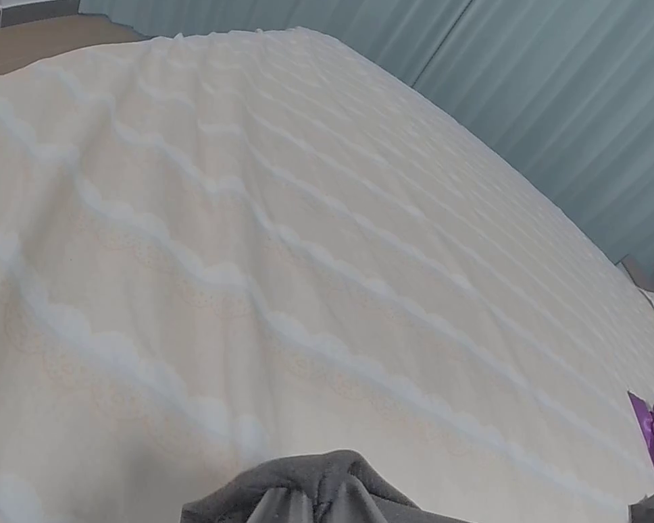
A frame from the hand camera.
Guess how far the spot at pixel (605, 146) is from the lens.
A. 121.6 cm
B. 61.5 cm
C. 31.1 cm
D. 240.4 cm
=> A. 121.6 cm
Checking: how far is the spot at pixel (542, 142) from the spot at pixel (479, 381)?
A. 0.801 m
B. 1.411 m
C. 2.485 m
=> B. 1.411 m
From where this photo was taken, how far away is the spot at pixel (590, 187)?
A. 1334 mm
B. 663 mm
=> A. 1334 mm
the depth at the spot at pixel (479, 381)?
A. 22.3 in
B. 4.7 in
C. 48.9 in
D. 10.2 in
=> D. 10.2 in
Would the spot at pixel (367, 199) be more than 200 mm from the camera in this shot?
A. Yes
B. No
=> A. Yes
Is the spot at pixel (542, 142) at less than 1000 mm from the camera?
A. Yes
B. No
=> B. No
